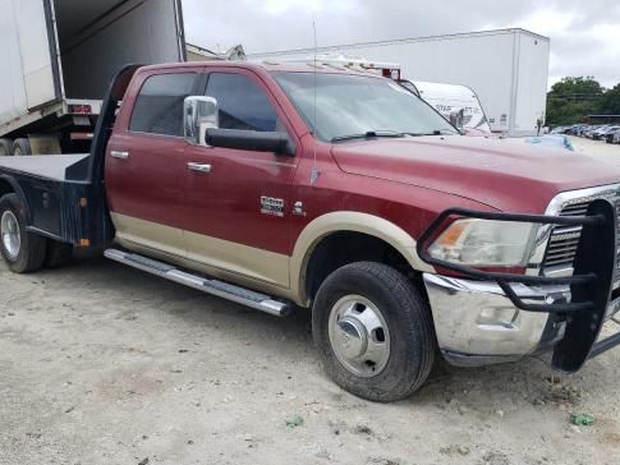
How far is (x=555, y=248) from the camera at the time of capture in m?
3.32

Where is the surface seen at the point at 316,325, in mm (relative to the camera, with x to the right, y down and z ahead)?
(39, 552, 3938)

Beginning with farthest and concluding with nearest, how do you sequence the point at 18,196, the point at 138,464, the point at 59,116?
the point at 59,116, the point at 18,196, the point at 138,464

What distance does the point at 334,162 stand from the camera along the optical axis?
382cm

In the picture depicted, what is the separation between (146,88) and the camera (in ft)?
17.4

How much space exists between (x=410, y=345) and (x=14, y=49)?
36.0 ft

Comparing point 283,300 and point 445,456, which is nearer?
point 445,456

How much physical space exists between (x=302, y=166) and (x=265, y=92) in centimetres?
68

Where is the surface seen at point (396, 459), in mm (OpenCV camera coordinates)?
(422, 1101, 3175)

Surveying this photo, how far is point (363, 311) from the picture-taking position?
12.2 ft

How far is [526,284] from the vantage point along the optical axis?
10.5 feet

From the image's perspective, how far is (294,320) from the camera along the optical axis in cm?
511

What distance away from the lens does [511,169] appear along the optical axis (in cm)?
336

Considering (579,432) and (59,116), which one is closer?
(579,432)

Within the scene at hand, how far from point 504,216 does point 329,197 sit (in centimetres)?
107

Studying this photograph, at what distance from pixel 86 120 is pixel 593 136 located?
6831cm

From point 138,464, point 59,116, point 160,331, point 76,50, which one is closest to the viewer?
point 138,464

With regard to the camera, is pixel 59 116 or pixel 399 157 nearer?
pixel 399 157

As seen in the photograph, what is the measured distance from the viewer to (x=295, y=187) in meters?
3.96

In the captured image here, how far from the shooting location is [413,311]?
11.2 feet

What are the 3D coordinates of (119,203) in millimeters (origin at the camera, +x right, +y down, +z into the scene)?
(-1540, -231, 5439)

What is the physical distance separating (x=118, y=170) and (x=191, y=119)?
131 centimetres

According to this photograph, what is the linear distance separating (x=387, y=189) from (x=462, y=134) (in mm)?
1517
